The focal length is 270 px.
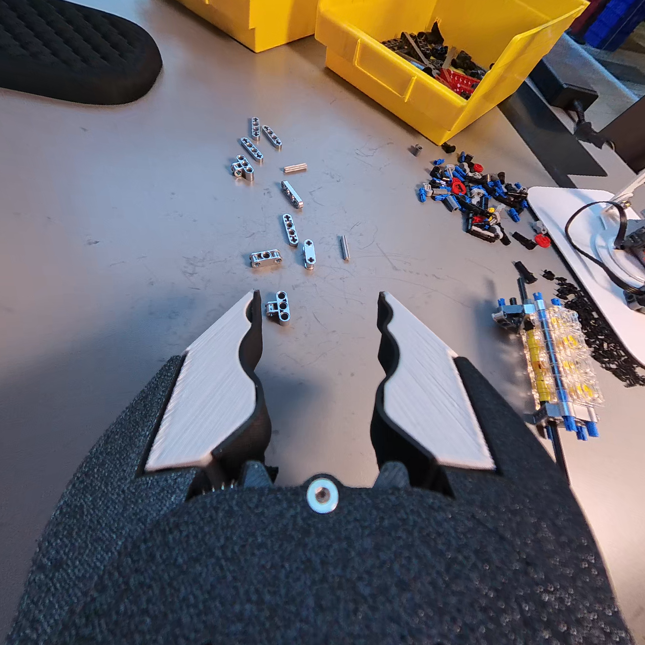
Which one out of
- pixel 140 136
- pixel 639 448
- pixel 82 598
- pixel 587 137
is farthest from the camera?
pixel 587 137

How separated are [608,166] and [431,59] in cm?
30.5

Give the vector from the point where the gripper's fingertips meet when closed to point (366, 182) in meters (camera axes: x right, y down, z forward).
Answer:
(0.043, -0.124, 0.116)

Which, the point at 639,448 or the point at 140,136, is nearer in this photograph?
the point at 639,448

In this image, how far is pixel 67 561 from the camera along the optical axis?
0.153ft

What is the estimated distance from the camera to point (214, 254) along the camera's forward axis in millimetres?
198

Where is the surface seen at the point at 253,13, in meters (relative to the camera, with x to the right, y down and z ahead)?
(-0.074, -0.331, 0.290)

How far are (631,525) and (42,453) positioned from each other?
1.121 ft

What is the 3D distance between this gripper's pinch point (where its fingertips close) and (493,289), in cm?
17.6

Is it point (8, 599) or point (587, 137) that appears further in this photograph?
point (587, 137)

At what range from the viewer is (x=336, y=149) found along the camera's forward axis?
0.281 meters

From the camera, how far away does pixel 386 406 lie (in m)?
0.075

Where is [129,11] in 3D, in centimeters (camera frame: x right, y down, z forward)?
(-22.4, -36.2, 31.4)

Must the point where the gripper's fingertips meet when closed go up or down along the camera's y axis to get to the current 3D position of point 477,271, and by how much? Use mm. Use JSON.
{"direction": "up", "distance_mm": 31}

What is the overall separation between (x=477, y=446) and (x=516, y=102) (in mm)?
583

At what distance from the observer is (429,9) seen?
0.431m

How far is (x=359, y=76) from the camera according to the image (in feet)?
1.053

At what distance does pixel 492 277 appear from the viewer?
0.246 meters

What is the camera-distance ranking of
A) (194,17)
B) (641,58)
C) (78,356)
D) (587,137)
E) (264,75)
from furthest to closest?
1. (641,58)
2. (587,137)
3. (194,17)
4. (264,75)
5. (78,356)

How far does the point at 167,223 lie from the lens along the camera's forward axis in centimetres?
20.1

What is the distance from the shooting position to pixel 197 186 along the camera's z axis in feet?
0.732

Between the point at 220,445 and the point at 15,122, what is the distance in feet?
1.054

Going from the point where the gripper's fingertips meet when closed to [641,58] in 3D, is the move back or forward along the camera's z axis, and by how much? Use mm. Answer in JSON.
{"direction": "forward", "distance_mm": 3257}

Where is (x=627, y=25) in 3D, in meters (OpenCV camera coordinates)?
(3.430, -3.339, 3.044)

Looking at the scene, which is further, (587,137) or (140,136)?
(587,137)

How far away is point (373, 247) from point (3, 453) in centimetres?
25.5

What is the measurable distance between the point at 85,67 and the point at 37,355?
0.249 metres
